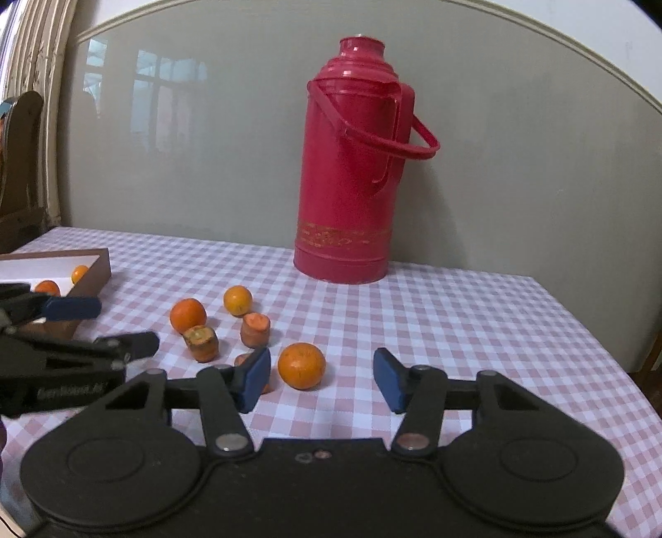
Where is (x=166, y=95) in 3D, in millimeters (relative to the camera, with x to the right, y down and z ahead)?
(-331, -392, 506)

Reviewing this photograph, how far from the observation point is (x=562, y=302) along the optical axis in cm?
56.7

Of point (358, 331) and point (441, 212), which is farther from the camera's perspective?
point (441, 212)

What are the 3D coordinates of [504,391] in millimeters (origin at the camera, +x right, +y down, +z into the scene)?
(54, 33, 77)

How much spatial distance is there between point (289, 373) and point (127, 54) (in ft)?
2.55

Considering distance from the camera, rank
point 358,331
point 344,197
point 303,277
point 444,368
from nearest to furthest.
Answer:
1. point 444,368
2. point 358,331
3. point 344,197
4. point 303,277

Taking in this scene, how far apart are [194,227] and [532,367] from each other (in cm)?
64.4

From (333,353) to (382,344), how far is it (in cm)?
5.5

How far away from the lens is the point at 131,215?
2.036 ft

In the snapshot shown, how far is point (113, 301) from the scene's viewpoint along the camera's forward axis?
33.7 cm

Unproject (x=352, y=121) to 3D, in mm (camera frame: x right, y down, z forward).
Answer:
(38, -206, 363)

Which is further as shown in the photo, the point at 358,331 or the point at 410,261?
the point at 410,261

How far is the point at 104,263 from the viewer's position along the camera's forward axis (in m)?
0.36

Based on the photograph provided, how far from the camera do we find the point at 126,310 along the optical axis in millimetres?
322

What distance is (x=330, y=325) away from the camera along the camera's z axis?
34.7cm

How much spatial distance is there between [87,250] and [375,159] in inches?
17.29

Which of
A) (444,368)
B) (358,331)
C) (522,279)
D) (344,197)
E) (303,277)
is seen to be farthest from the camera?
(522,279)

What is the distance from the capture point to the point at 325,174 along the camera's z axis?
1.328 feet

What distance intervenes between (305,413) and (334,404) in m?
0.03

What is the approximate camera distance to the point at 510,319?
381mm

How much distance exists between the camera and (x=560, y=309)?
42.1 centimetres

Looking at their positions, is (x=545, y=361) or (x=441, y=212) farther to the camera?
(x=441, y=212)

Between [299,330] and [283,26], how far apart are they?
1.795 ft
